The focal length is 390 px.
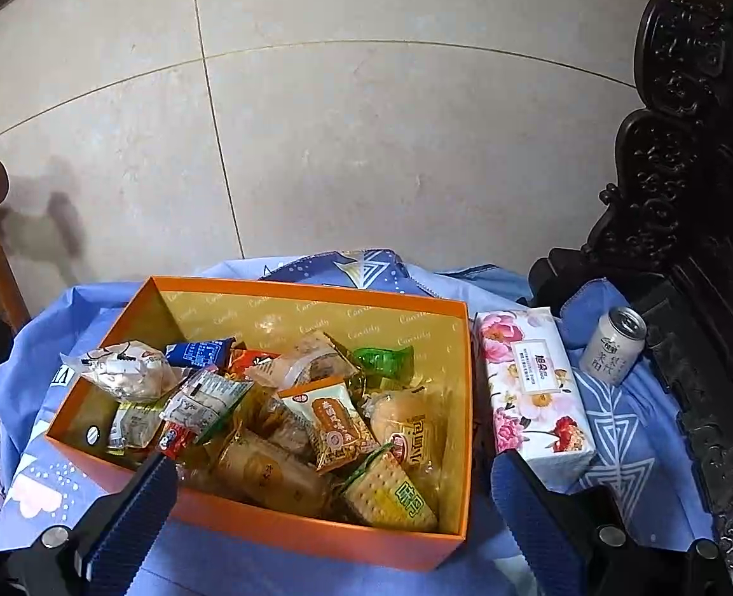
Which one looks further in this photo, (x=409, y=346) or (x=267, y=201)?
(x=267, y=201)

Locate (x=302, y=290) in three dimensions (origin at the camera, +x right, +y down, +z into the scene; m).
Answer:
(-0.061, -0.008, 0.371)

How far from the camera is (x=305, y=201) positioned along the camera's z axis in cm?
47.2

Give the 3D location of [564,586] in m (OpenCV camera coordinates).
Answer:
(0.044, 0.058, 0.058)

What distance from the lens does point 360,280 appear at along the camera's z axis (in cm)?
53.9

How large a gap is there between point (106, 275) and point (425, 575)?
620 millimetres

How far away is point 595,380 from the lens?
0.40 m

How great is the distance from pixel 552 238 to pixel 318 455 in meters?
0.41

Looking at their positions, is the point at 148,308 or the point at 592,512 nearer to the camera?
the point at 592,512

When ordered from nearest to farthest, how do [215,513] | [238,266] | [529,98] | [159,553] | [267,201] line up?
[215,513]
[159,553]
[529,98]
[267,201]
[238,266]

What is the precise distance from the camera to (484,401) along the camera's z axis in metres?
0.35

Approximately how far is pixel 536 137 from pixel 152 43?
450 millimetres

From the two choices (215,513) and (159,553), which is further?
(159,553)

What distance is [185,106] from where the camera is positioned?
385mm

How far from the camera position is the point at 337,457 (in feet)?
0.87

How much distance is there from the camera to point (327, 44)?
348mm

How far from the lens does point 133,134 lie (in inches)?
15.77

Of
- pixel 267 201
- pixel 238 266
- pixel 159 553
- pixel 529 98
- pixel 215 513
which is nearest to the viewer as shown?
pixel 215 513

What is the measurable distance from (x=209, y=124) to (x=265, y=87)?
82mm

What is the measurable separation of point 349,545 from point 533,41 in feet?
1.63

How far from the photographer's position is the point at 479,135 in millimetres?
409

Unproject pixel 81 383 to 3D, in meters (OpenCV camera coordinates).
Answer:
(-0.255, 0.070, 0.278)

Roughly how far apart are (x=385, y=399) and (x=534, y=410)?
0.13 m
